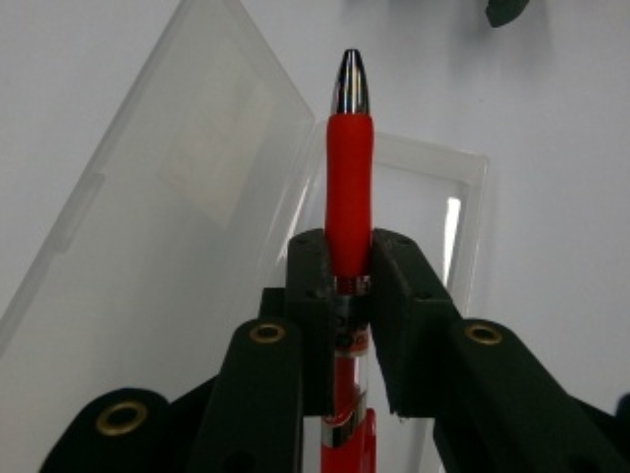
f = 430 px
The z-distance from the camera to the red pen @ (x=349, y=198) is 95 millimetres.
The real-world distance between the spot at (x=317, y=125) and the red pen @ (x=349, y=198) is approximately 118 millimetres.
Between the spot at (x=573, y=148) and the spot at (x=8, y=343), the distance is 217 millimetres.
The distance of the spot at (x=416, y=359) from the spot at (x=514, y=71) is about 186 millimetres.
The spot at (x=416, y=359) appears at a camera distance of 76 millimetres.
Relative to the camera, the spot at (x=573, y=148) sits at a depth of 192 millimetres.
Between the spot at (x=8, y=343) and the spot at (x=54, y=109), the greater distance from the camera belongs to the spot at (x=54, y=109).
